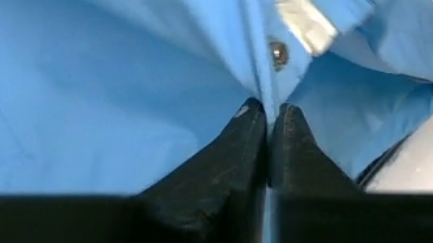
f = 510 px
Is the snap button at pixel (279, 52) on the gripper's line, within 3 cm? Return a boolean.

True

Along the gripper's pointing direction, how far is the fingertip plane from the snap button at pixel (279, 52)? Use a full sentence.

Along where the gripper points, the separation between its tips and the snap button at pixel (279, 52) is 1.0 cm.

